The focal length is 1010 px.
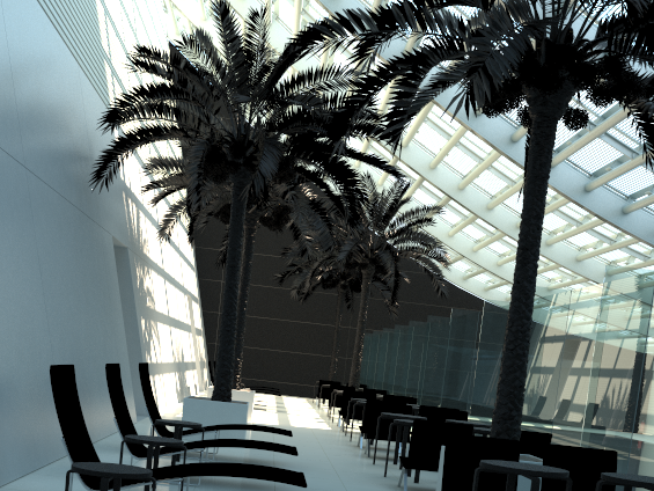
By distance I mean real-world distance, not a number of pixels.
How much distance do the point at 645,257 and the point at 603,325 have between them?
16574 mm

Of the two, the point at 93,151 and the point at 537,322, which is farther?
the point at 93,151

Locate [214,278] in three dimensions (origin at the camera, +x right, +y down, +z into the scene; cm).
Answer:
(-445, 131, 4083)

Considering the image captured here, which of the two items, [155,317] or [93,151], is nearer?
[93,151]

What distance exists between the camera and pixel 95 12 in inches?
800

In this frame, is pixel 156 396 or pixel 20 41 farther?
pixel 156 396

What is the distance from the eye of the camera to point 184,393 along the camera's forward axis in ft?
91.8

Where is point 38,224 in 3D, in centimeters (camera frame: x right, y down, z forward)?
(-335, -23, 1209)

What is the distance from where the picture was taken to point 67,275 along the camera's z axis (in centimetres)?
1338

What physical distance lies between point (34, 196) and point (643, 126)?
7.09 metres

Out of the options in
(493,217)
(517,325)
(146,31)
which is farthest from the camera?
(146,31)

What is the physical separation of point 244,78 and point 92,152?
3.07m

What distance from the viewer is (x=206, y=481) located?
10.6 m

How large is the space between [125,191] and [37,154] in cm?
832

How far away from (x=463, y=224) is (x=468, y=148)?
6569 millimetres

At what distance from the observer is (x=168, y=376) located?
24226mm

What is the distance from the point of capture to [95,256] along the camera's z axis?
15901 millimetres

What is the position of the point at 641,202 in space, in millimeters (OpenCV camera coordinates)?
(6436, -826, 21577)

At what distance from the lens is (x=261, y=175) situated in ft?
48.1

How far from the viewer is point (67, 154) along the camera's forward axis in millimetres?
14822

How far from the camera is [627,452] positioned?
10003 millimetres

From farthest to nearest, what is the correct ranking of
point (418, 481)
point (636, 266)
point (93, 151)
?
point (636, 266) > point (93, 151) > point (418, 481)

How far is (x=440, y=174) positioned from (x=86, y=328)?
16.3 m
